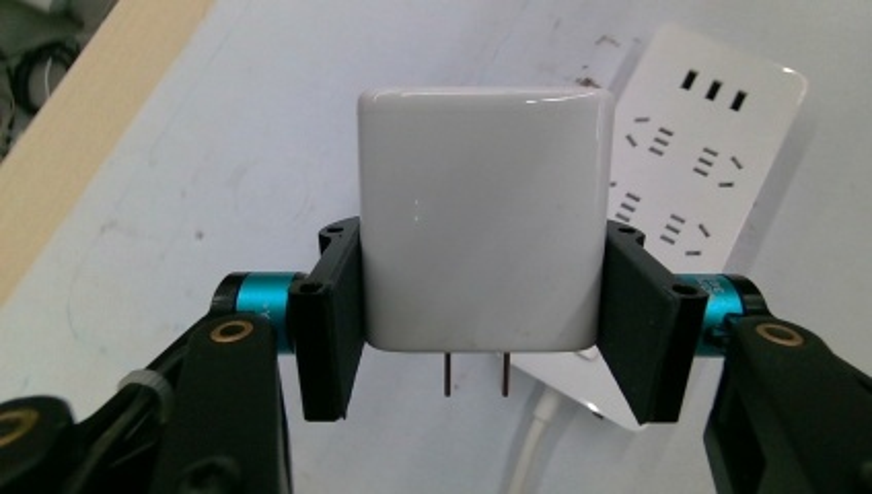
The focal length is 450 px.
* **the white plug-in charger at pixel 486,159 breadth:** 50mm.
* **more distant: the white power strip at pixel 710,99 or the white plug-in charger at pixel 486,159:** The white power strip.
